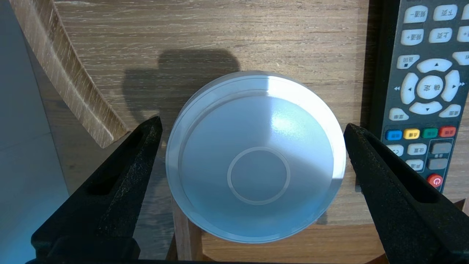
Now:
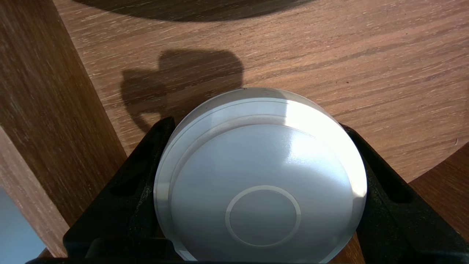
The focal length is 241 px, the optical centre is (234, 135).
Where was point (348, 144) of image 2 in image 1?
on the gripper
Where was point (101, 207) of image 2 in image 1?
on the gripper
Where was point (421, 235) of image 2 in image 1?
on the gripper
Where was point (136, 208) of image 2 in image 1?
on the gripper
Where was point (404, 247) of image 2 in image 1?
on the gripper
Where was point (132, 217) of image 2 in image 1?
on the gripper
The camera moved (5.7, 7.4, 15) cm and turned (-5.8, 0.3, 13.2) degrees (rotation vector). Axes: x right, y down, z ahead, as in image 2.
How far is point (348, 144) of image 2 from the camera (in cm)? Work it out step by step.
Same point in image 1: it moves with the camera, so can't triangulate
Depth by eye: about 7.9 cm
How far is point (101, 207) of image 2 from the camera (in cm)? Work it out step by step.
Same point in image 1: it moves with the camera, so can't triangulate
Depth by eye: about 7.1 cm
